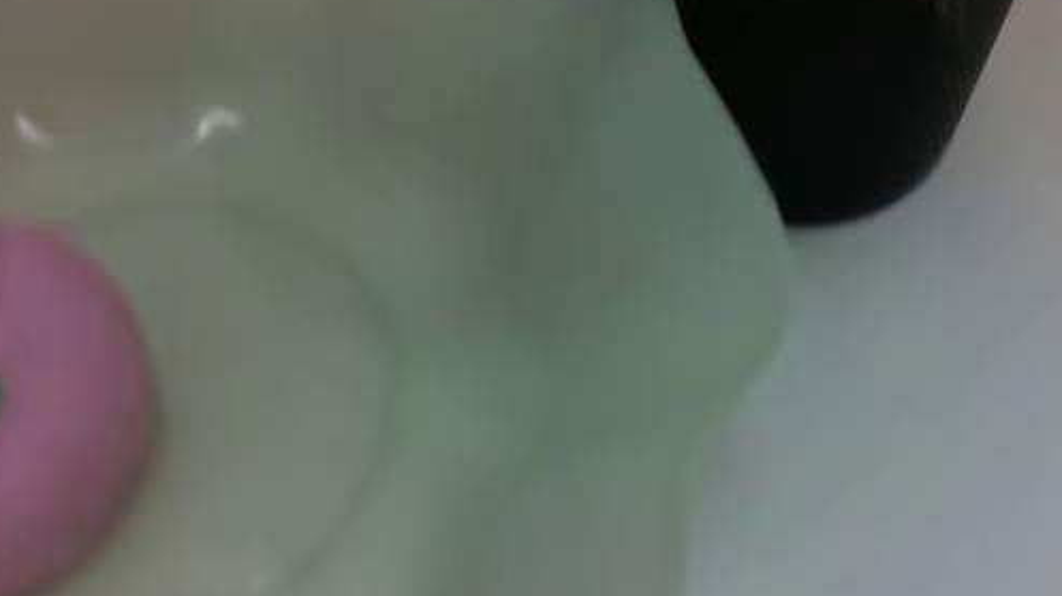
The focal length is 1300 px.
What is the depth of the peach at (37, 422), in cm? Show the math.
Physical size ~ 6.5 cm
Edges: (37, 229), (37, 590)
Apparent size = 590 - 229 = 361 px
Distance = focal length * physical size / apparent size = 1300 * 6.5 / 361 = 23.4 cm
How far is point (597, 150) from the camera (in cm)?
24.5
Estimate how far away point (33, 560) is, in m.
0.222
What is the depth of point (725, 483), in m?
0.253
